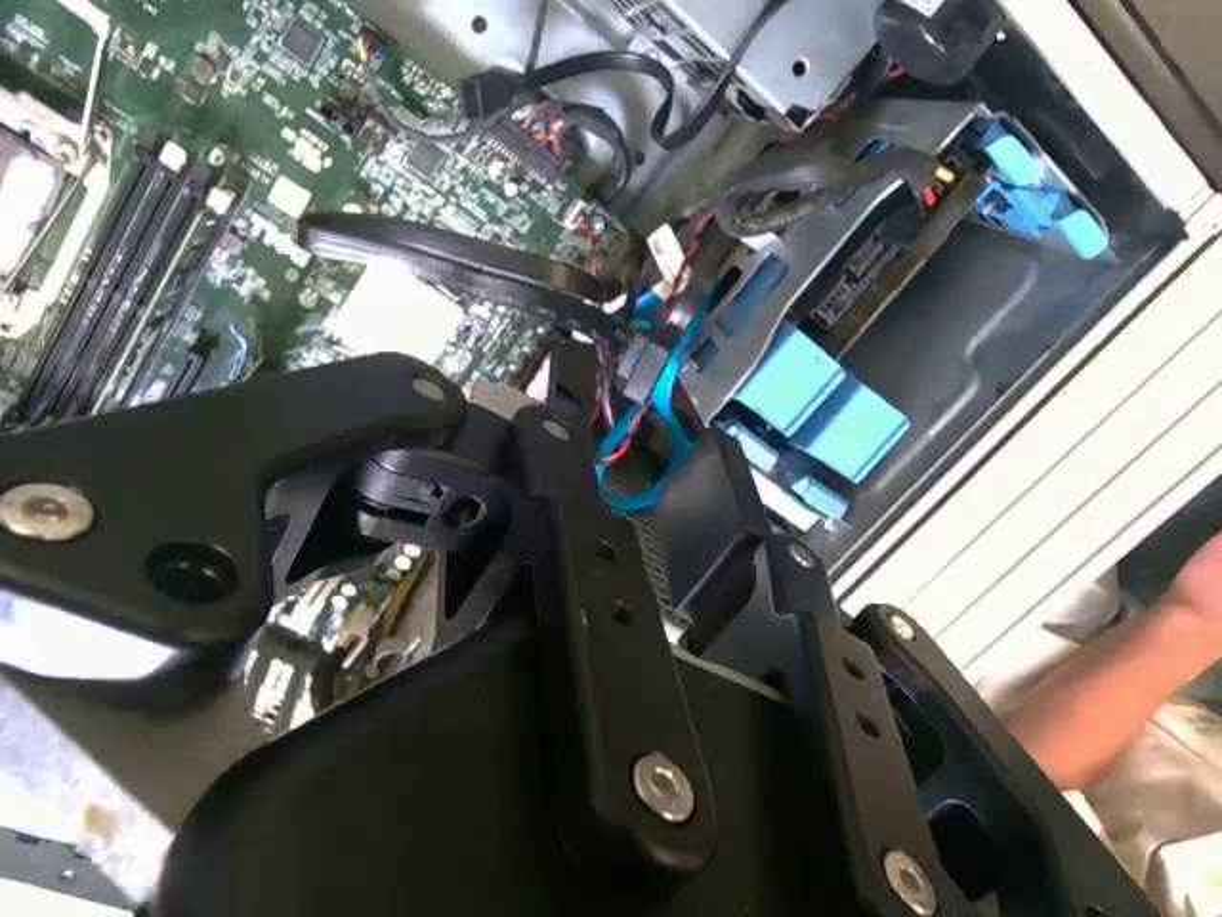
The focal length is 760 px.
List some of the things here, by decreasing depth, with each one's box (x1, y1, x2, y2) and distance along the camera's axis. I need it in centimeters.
black cable: [556, 101, 632, 203], 29.7 cm
black cable: [611, 256, 647, 321], 29.1 cm
black cable: [361, 57, 504, 143], 29.1 cm
green circuit board: [0, 0, 626, 388], 28.8 cm
black cable: [460, 0, 789, 151], 27.4 cm
blue cable: [596, 292, 703, 514], 27.0 cm
blue cable: [632, 290, 664, 319], 26.9 cm
black cable: [853, 50, 894, 105], 23.4 cm
black cable: [712, 147, 939, 237], 21.5 cm

